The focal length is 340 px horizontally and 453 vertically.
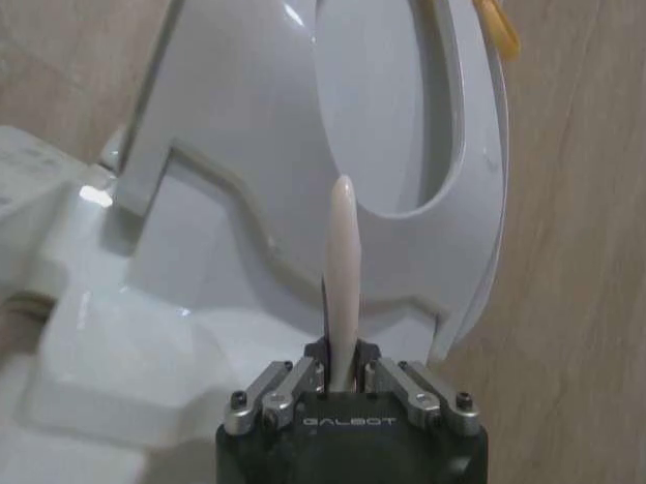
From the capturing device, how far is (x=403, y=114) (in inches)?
17.01

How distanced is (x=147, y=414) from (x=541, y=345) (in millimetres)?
632

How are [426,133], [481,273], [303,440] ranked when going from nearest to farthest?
[303,440]
[481,273]
[426,133]

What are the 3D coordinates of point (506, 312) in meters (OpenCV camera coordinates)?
(0.367, 0.107, 0.657)

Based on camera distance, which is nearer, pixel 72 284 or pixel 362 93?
pixel 72 284

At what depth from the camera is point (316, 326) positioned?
1.081ft

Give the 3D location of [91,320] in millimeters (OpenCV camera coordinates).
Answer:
(-155, 39, 225)

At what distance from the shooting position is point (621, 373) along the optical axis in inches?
19.20

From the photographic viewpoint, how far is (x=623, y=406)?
1.558ft

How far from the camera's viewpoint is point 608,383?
0.50 meters

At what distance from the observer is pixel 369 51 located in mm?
407

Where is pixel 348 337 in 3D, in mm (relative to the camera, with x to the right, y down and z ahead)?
(13, 38, 175)

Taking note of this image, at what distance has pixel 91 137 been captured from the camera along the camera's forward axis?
46.8 centimetres

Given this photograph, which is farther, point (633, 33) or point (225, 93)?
point (633, 33)

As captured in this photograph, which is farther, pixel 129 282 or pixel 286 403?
pixel 129 282

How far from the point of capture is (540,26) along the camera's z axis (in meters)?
0.82

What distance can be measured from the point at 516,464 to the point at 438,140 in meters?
0.45

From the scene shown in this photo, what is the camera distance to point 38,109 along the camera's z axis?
43.2 centimetres

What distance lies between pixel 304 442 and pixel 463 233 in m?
0.31

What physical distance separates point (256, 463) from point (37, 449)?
0.524ft

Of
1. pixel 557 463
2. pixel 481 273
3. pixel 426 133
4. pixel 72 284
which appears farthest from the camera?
pixel 557 463

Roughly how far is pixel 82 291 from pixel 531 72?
93.3cm

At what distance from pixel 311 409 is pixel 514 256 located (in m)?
0.69
